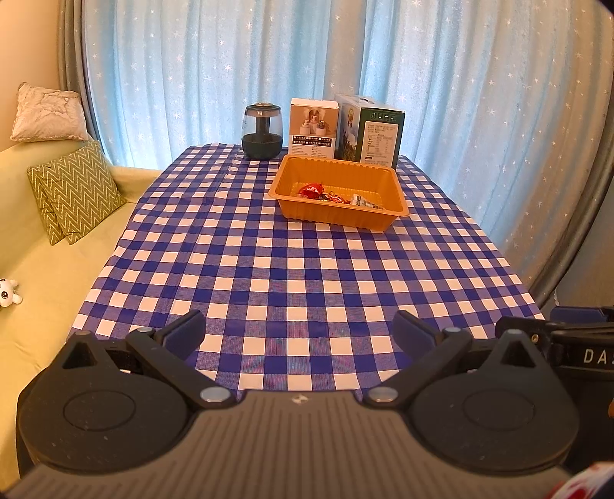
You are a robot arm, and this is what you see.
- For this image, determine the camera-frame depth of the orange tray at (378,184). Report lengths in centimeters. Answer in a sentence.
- The orange tray at (378,184) has a depth from the camera of 67.7 centimeters.
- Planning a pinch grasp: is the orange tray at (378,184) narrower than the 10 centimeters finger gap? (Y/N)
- N.
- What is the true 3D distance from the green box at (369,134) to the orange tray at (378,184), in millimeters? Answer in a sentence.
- The orange tray at (378,184) lies at a distance from the green box at (369,134) of about 134 millimeters.
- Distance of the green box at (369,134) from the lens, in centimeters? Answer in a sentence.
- The green box at (369,134) sits 67.7 centimeters from the camera.
